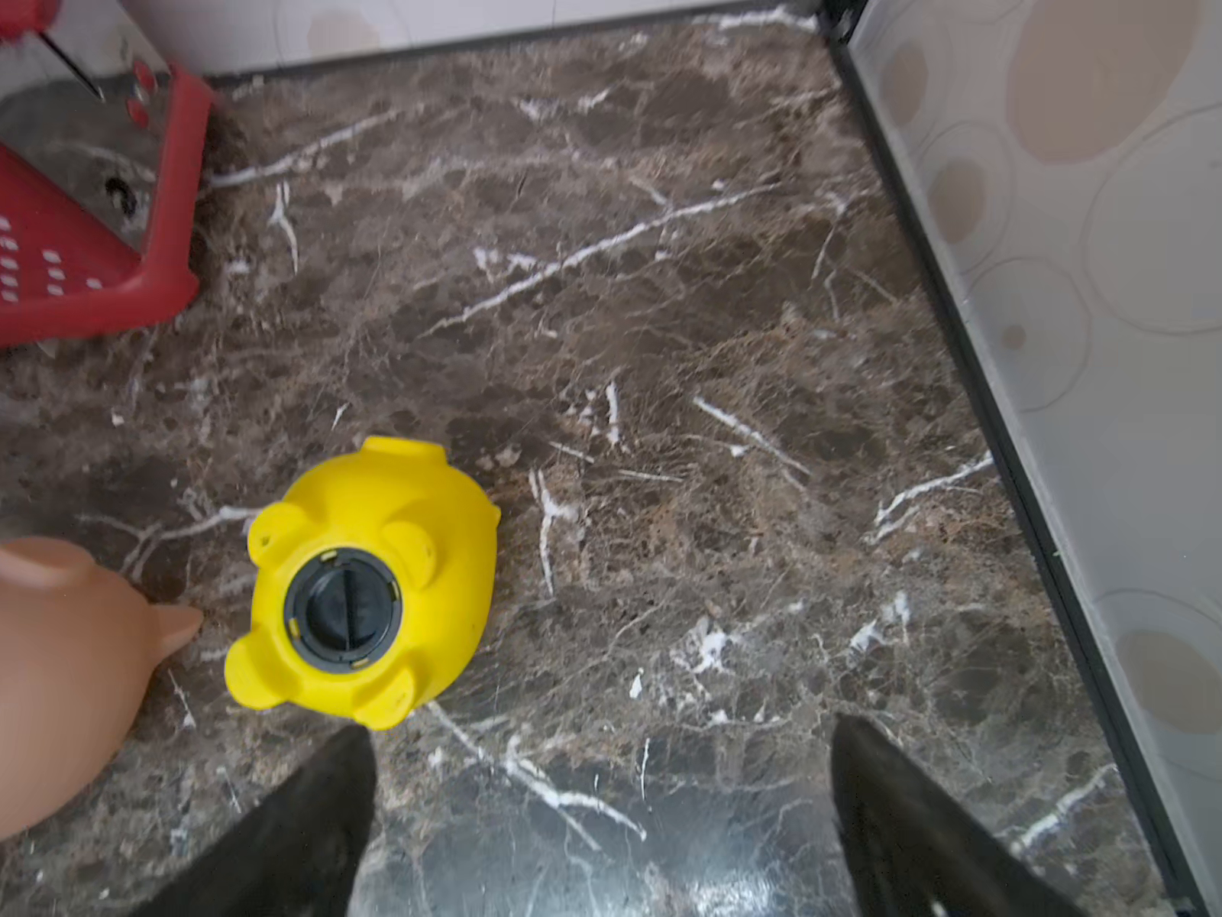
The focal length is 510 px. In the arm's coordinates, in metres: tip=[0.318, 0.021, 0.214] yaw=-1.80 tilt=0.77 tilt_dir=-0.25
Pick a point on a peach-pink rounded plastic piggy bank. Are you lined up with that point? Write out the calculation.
Peach-pink rounded plastic piggy bank: pixel (21, 644)
Where the gripper would land if lowered straight down: (597, 671)
Offset right in the picture ~ -0.228 m
Offset up in the picture ~ 0.014 m
Picture right, in the arm's axes = (cos(yaw), sin(yaw)) = (cos(-1.80), sin(-1.80)) = (-0.227, -0.974)
Picture up, in the arm's axes = (-sin(yaw), cos(yaw)) = (0.974, -0.227)
Move = offset right * picture right + offset up * picture up = -0.228 * (-0.227, -0.974) + 0.014 * (0.974, -0.227) = (0.065, 0.219) m
New position = tip + move = (0.318, 0.021) + (0.065, 0.219) = (0.383, 0.240) m
Length of the move = sqrt(0.065**2 + 0.219**2) = 0.228 m
Lined up (within 0.02 m)? 0.228 >= 0.02, so no
